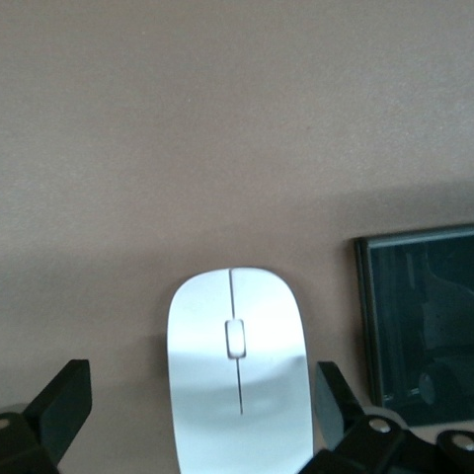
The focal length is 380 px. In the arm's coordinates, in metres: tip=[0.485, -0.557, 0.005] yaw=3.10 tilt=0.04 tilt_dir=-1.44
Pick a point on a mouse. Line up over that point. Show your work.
Mouse: at (240, 370)
Where the gripper would land: (203, 385)
Error right in the picture ~ 0.016 m
Error up in the picture ~ 0.011 m
Picture right, in the arm's axes = (cos(yaw), sin(yaw)) = (cos(3.10), sin(3.10)) = (-0.999, 0.042)
Picture up, in the arm's axes = (-sin(yaw), cos(yaw)) = (-0.042, -0.999)
Move = error right * picture right + error up * picture up = 0.016 * (-0.999, 0.042) + 0.011 * (-0.042, -0.999) = (-0.016, -0.010) m
Goal = tip + move = (0.485, -0.557) + (-0.016, -0.010) = (0.469, -0.567) m
Length of the move = sqrt((-0.016)**2 + (-0.010)**2) = 0.019 m
Lined up before the move (within 0.02 m)? 0.019 < 0.02, so yes
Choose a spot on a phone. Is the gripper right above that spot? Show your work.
Phone: at (451, 318)
Where the gripper would land: (203, 385)
Error right in the picture ~ 0.106 m
Error up in the picture ~ 0.027 m
Picture right, in the arm's axes = (cos(yaw), sin(yaw)) = (cos(3.10), sin(3.10)) = (-0.999, 0.042)
Picture up, in the arm's axes = (-sin(yaw), cos(yaw)) = (-0.042, -0.999)
Move = error right * picture right + error up * picture up = 0.106 * (-0.999, 0.042) + 0.027 * (-0.042, -0.999) = (-0.107, -0.023) m
Goal = tip + move = (0.485, -0.557) + (-0.107, -0.023) = (0.378, -0.580) m
Length of the move = sqrt((-0.107)**2 + (-0.023)**2) = 0.109 m
Lined up (within 0.02 m)? 0.109 >= 0.02, so no
